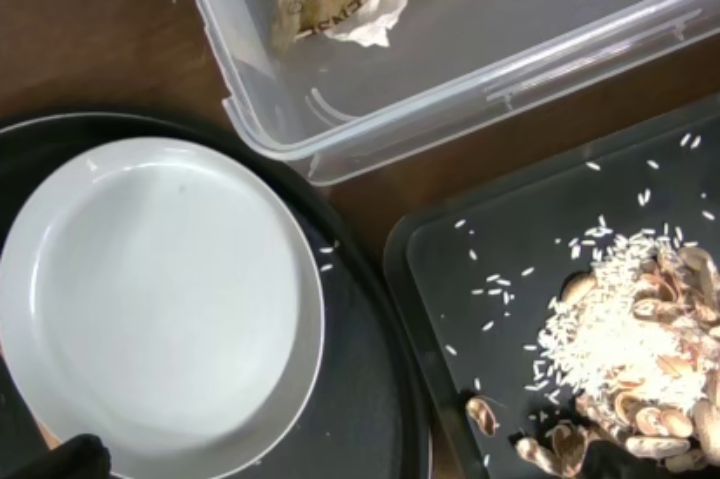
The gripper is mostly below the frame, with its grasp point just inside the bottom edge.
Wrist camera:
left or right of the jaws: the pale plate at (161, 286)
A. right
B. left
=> B
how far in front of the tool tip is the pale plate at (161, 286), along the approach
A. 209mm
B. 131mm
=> A
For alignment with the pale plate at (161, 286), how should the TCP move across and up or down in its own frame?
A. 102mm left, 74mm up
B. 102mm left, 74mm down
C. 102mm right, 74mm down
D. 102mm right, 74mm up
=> B
